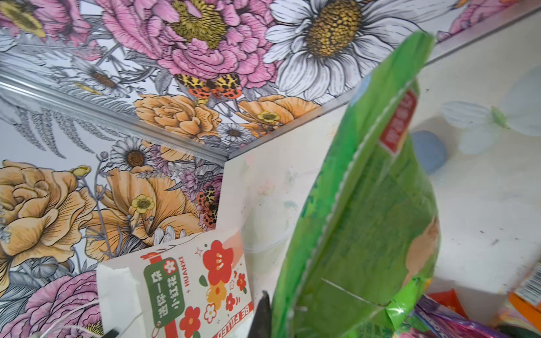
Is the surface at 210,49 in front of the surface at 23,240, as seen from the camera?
yes
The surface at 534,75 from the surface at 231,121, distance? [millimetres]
approx. 601 mm
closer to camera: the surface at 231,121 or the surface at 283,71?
the surface at 283,71
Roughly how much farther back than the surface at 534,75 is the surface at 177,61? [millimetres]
approx. 214 mm
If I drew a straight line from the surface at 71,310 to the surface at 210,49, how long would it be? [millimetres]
approx. 723 mm
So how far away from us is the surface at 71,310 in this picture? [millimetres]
approx. 572 mm
